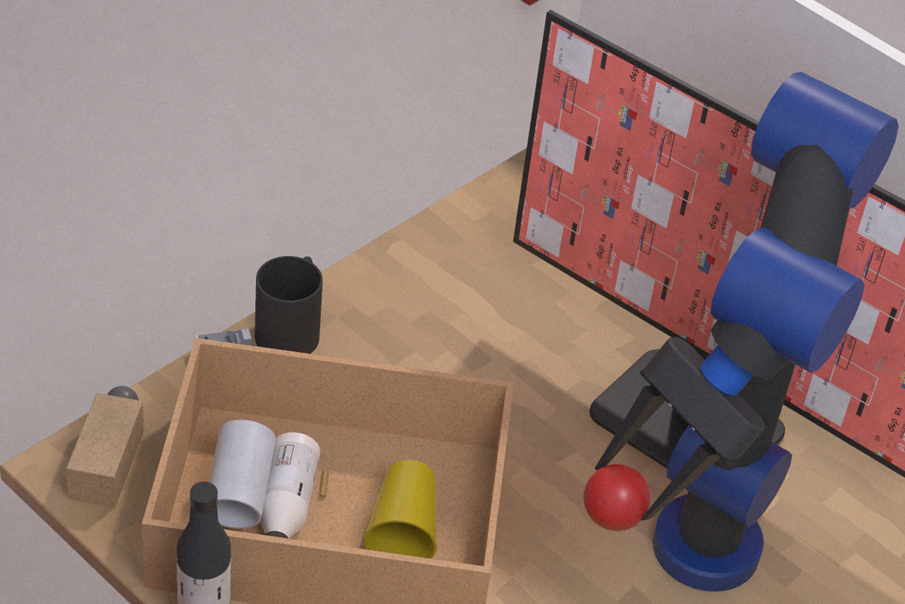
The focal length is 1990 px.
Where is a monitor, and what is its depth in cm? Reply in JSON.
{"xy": [672, 223], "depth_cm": 242.3}
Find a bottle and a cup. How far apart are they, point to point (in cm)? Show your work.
Bottle: at (290, 484), depth ≈ 239.3 cm
Cup: at (405, 512), depth ≈ 234.5 cm
Offset in the image plane ≈ 14.3 cm
Depth offset = 239.3 - 234.5 = 4.8 cm
Total distance = √(offset in the image plane² + depth offset²) = √(14.3² + 4.8²) = 15.1 cm
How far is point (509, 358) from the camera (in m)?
2.661
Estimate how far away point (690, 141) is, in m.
2.331
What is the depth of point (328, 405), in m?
2.520
